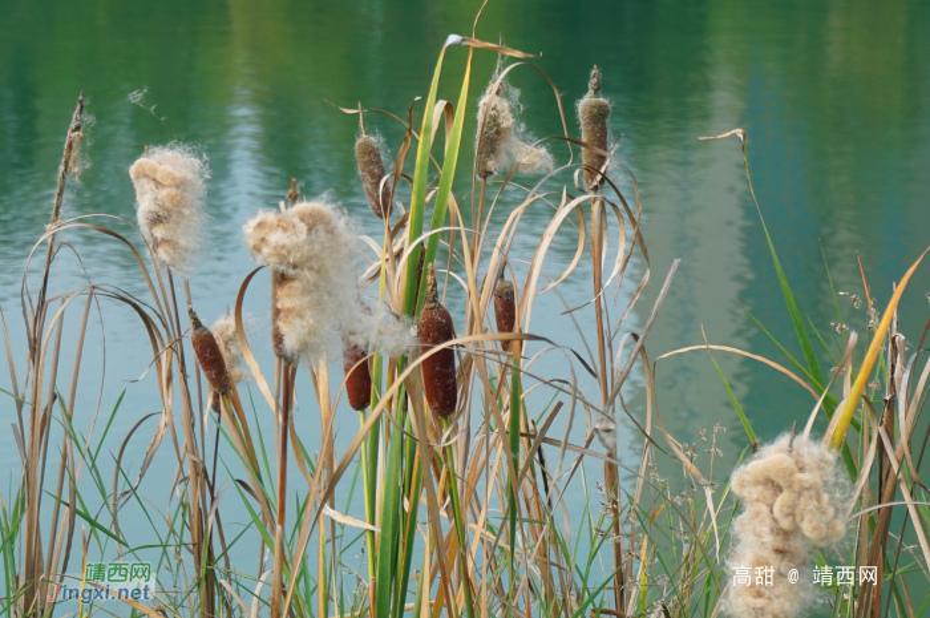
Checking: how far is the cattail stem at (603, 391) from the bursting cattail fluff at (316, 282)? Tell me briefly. From the cattail stem at (603, 391) to the bursting cattail fluff at (316, 282) it is 41.2 centimeters.
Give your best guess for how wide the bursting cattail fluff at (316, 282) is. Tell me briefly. Width-wise, the bursting cattail fluff at (316, 282) comes in at 7.8 centimeters.
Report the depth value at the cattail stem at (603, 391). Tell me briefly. Relative to the camera, the cattail stem at (603, 391) sits at a depth of 138.0 centimeters.
